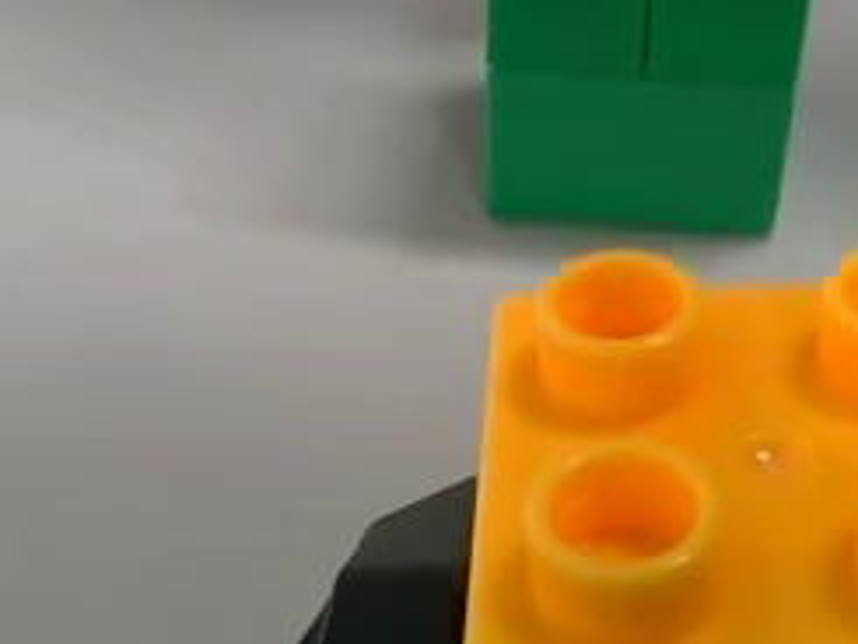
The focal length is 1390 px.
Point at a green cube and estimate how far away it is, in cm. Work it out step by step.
Location: (583, 148)
Edge pixels: (488, 142), (782, 163)
Size in pixels = √((782 - 488)² + (163 - 142)²) = 295 px
Physical size ≈ 3.0 cm
Depth = focal length × physical size / size in pixels = 1390 × 3.0 / 295 = 14.1 cm
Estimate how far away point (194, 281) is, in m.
0.14
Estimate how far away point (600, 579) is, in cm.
6.4
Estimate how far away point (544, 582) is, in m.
0.07
